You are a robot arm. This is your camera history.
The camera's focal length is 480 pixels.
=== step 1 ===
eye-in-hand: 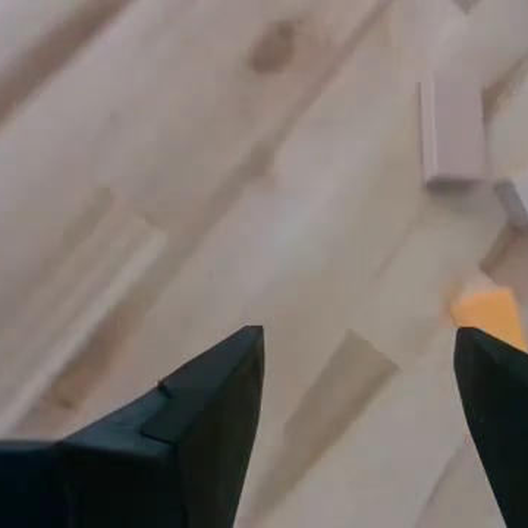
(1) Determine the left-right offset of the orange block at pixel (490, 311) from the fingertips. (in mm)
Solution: Right by 75 mm
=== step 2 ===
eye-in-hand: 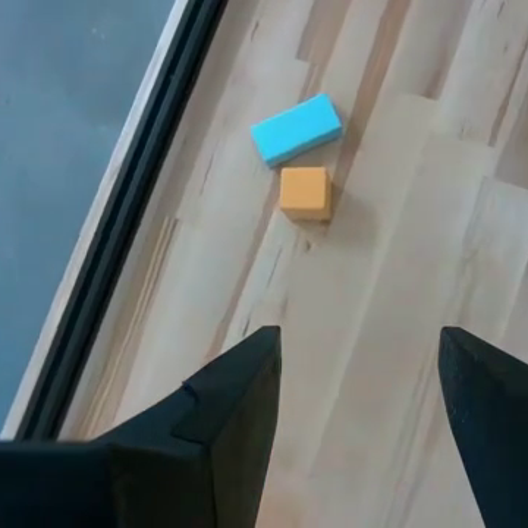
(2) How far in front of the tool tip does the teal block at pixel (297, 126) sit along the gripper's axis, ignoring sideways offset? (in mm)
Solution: 257 mm
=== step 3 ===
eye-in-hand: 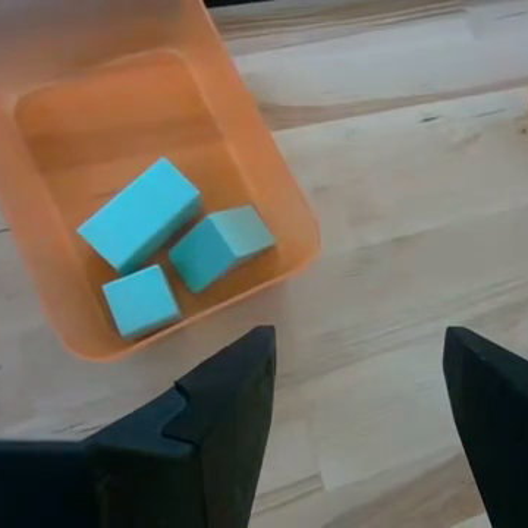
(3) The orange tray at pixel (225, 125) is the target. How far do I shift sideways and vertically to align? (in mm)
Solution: Left by 74 mm, up by 38 mm
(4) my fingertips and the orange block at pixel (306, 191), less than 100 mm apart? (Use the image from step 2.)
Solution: No
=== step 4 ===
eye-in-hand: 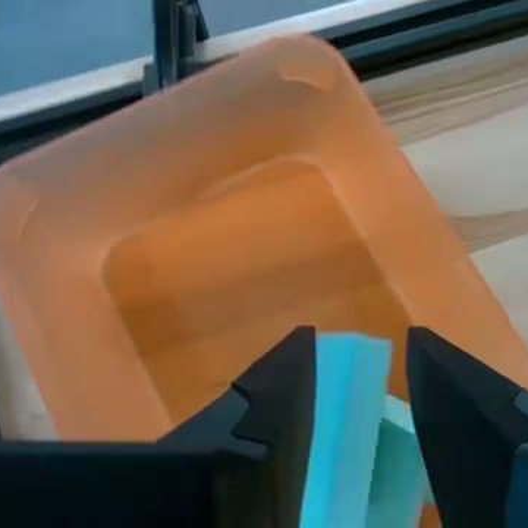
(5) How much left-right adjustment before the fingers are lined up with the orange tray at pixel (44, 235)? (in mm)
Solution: Left by 113 mm
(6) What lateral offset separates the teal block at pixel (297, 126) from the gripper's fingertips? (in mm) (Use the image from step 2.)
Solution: Left by 31 mm
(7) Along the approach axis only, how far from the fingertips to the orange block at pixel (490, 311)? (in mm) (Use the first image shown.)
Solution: 125 mm
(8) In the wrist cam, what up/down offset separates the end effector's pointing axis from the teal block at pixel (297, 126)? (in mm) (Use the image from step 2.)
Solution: Up by 35 mm
